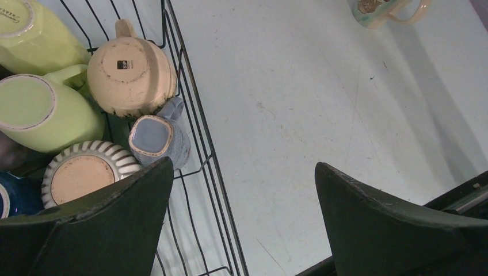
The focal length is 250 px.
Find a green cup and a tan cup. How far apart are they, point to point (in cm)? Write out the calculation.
Green cup: at (35, 110), depth ≈ 23.3 cm
Tan cup: at (131, 71), depth ≈ 27.0 cm
Gap across the image ≈ 8.9 cm
Depth gap = 27.0 - 23.3 = 3.7 cm
Straight-line distance = √(gap across the image² + depth gap²) = √(8.9² + 3.7²) = 9.6 cm
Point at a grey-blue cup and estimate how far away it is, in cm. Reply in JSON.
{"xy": [155, 138], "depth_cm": 26.1}
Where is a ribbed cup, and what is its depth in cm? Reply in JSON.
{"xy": [87, 173], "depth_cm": 25.2}
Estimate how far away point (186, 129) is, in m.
0.384
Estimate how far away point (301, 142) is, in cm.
41.9
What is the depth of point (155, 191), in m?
0.122
